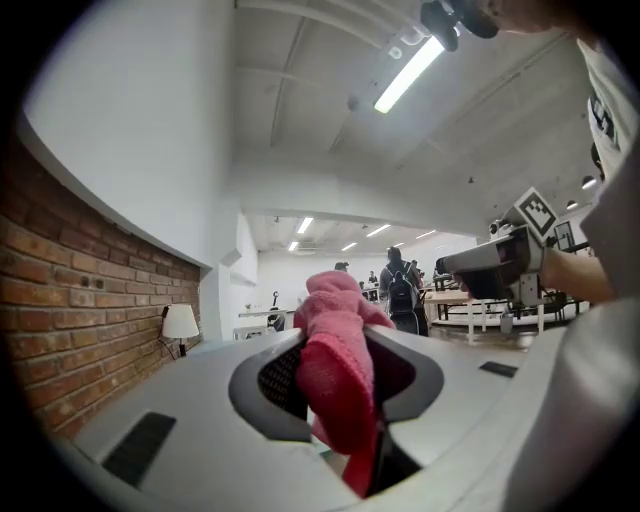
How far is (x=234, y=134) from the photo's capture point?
1.373m

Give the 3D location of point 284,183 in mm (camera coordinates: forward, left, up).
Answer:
(1763, 533, 879)

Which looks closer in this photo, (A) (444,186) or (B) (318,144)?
(B) (318,144)

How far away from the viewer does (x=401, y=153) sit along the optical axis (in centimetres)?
224.4

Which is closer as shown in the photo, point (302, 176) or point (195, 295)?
point (195, 295)

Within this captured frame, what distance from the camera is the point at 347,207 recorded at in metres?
2.066

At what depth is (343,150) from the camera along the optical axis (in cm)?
218.4

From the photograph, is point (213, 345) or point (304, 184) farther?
point (304, 184)

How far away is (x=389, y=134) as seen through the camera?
1.845 meters

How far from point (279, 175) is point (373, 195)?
1.475 meters

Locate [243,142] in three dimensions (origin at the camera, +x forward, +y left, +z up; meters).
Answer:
(1.575, 1.099, 1.463)

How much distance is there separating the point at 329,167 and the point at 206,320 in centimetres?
242.0

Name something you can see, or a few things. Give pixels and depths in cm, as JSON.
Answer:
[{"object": "cloth", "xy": [334, 384], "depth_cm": 6.7}]

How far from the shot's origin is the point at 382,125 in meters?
1.691

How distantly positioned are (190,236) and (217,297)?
0.654 m

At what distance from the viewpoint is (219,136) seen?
966 millimetres

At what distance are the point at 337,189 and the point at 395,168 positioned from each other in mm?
1609

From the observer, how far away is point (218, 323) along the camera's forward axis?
1110mm
